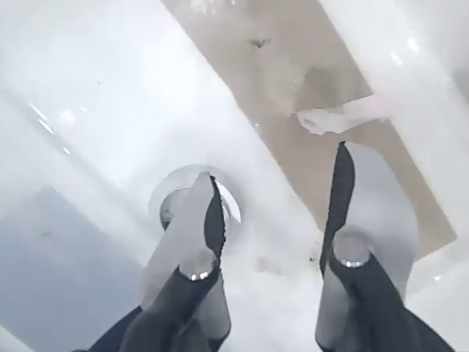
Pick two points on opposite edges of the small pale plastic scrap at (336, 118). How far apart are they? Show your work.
Real size ~ 4.6 cm
Opposite edges: (302, 126), (393, 106)
Size in pixels = sqrt((393 - 302)**2 + (126 - 106)**2) = 93 px
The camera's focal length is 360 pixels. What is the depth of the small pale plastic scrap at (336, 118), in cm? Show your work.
Distance from the camera = focal length * real size / size in pixels = 360 * 4.6 / 93 = 17.8 cm
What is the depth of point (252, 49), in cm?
16.6
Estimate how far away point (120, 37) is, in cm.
16.6
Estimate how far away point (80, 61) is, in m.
0.170
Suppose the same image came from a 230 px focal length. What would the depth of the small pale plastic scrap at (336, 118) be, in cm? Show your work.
Distance from the camera = focal length * real size / size in pixels = 230 * 4.6 / 93 = 11.4 cm
